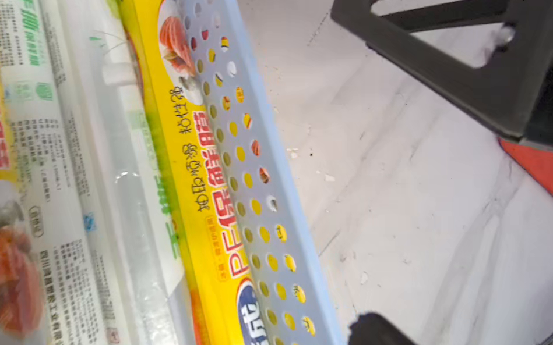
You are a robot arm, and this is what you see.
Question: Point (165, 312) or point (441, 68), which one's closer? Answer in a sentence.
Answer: Point (441, 68) is the nearer one.

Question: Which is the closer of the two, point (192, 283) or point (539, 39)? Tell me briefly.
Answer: Point (539, 39), it seems.

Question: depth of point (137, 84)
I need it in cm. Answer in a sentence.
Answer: The depth is 21.7 centimetres.

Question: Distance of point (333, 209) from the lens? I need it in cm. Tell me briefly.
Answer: 34.0 centimetres, roughly.

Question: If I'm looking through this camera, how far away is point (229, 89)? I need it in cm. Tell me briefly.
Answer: Roughly 22.9 centimetres from the viewpoint.

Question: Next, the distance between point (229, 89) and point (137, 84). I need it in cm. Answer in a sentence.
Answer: I'd say 5.5 centimetres.

